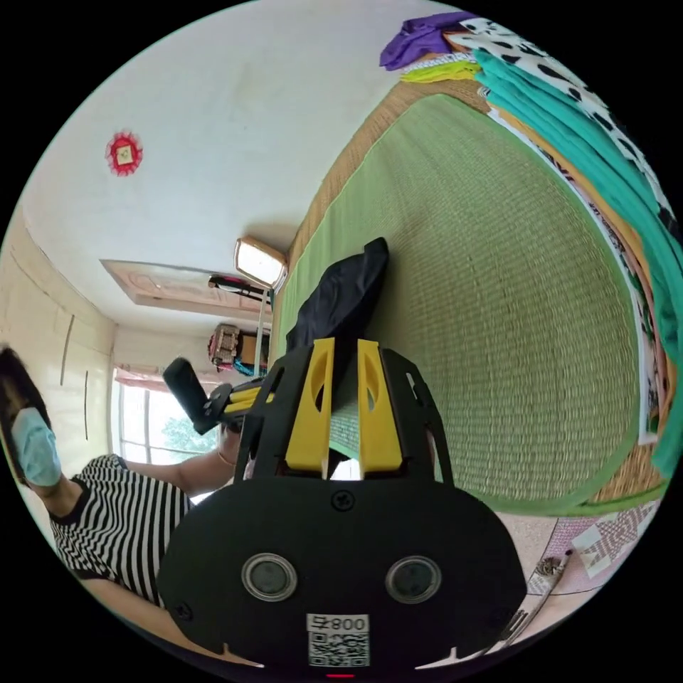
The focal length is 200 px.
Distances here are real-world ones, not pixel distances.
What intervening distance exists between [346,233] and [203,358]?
375.8cm

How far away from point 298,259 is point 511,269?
3.511 ft

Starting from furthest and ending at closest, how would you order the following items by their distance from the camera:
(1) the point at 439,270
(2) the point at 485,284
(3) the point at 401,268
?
(3) the point at 401,268 > (1) the point at 439,270 > (2) the point at 485,284

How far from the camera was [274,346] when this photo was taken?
4.368 ft

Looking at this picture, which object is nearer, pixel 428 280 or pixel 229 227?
pixel 428 280

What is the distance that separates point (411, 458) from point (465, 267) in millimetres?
232

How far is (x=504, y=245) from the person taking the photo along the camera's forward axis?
0.155 m

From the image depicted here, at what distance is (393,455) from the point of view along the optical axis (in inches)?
2.43

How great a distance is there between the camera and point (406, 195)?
1.002ft

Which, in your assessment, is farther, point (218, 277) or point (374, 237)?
point (218, 277)

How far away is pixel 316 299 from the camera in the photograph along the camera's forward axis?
2.054ft

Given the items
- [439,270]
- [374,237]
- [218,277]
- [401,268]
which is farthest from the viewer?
[218,277]

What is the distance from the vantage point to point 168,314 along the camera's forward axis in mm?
2319

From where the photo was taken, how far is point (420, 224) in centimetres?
27.2

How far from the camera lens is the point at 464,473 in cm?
15.7

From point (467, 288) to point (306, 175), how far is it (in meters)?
1.010

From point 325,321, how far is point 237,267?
1314mm

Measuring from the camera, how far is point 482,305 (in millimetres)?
181

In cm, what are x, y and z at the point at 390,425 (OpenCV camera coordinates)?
(1.9, 3.1, 7.2)

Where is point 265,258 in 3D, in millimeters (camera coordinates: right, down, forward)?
(-527, -614, 1269)

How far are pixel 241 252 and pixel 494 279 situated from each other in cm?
151.1

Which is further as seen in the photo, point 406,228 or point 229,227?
point 229,227

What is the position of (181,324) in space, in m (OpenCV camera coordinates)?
(-2.661, -0.362, 2.679)
